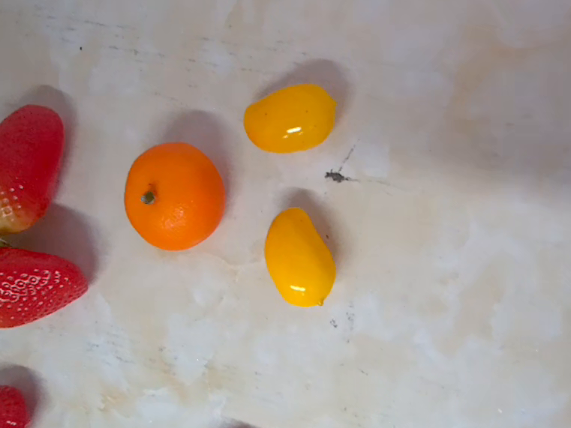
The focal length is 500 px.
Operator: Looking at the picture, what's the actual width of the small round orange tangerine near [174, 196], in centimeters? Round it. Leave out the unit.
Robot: 4
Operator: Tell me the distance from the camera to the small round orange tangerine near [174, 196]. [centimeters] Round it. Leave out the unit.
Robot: 21
